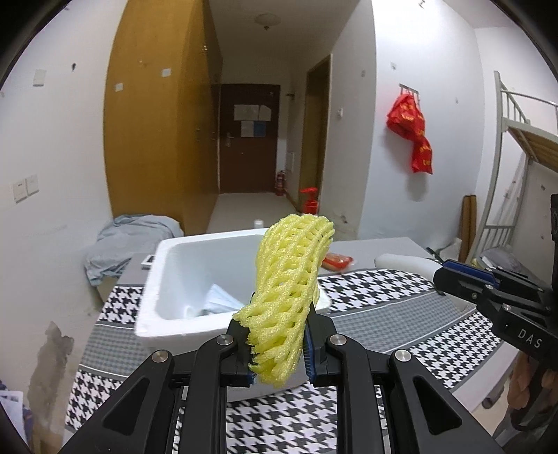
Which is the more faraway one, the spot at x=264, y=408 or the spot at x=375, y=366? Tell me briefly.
The farther one is the spot at x=264, y=408.
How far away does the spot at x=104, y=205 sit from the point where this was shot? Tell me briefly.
About 111.3 cm from the camera.
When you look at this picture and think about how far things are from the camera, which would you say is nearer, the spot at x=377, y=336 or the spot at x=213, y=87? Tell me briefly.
the spot at x=377, y=336
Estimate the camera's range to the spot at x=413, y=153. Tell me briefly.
About 129.7 cm from the camera.
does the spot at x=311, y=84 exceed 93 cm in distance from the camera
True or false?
true
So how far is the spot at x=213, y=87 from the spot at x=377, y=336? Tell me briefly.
It comes to 314.8 cm.
